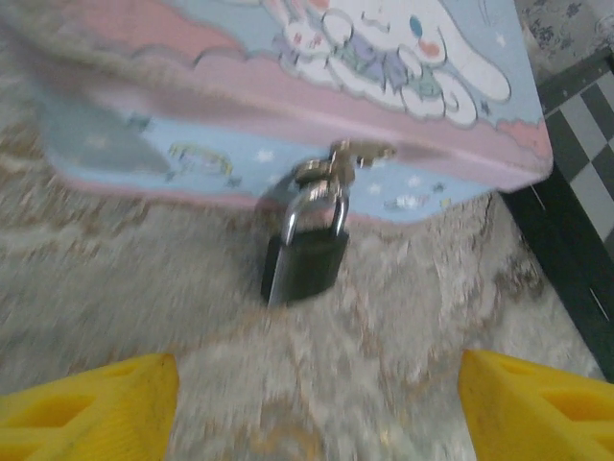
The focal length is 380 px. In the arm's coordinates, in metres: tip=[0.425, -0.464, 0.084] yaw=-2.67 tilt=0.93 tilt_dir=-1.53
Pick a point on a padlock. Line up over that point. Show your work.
Padlock: pixel (307, 254)
Spot straight below the gripper: (242, 373)
Offset right in the image ≈ 0.013 m
Offset up in the image ≈ 0.041 m
Image right, in the arm's axes = (cos(yaw), sin(yaw)) = (cos(-2.67), sin(-2.67)) = (-0.891, -0.454)
Image up, in the arm's axes = (-sin(yaw), cos(yaw)) = (0.454, -0.891)
Move = offset right · image right + offset up · image up = 0.013 · (-0.891, -0.454) + 0.041 · (0.454, -0.891) = (0.007, -0.042) m
Goal = tip + move = (0.425, -0.464) + (0.007, -0.042) = (0.432, -0.506) m
Length of the move = √(0.007² + (-0.042)²) = 0.043 m
Already lined up (within 0.02 m)? 0.043 ≥ 0.02, so no
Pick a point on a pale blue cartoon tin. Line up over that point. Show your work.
Pale blue cartoon tin: pixel (317, 106)
Spot straight below the gripper: (242, 373)
Offset right in the image ≈ -0.011 m, after correcting for the viewing angle (in raw pixels, the point is right of the landing spot)
Offset up in the image ≈ 0.063 m
Image right, in the arm's axes = (cos(yaw), sin(yaw)) = (cos(-2.67), sin(-2.67)) = (-0.891, -0.454)
Image up, in the arm's axes = (-sin(yaw), cos(yaw)) = (0.454, -0.891)
Move = offset right · image right + offset up · image up = -0.011 · (-0.891, -0.454) + 0.063 · (0.454, -0.891) = (0.038, -0.051) m
Goal = tip + move = (0.425, -0.464) + (0.038, -0.051) = (0.463, -0.515) m
Length of the move = √(0.038² + (-0.051)²) = 0.064 m
Already lined up (within 0.02 m)? 0.064 ≥ 0.02, so no
